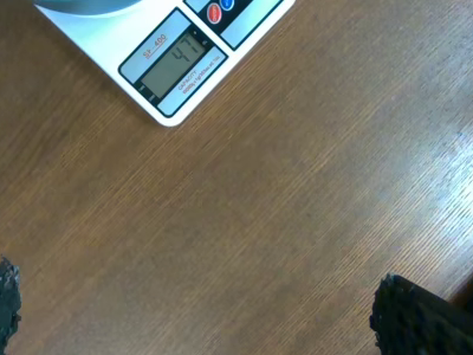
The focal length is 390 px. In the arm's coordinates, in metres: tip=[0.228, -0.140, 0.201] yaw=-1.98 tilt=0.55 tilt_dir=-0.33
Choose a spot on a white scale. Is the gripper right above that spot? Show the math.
White scale: pixel (167, 45)
Going straight down, the gripper lands at: (213, 223)
Offset right in the image ≈ -0.037 m
Offset up in the image ≈ 0.136 m
Image right, in the arm's axes = (cos(yaw), sin(yaw)) = (cos(-1.98), sin(-1.98)) = (-0.398, -0.917)
Image up, in the arm's axes = (-sin(yaw), cos(yaw)) = (0.917, -0.398)
Move = offset right × image right + offset up × image up = -0.037 × (-0.398, -0.917) + 0.136 × (0.917, -0.398) = (0.139, -0.020) m
Goal = tip + move = (0.228, -0.140) + (0.139, -0.020) = (0.367, -0.160) m
Distance to move = √(0.139² + (-0.020)²) = 0.140 m
Lined up (within 0.02 m)? 0.140 ≥ 0.02, so no
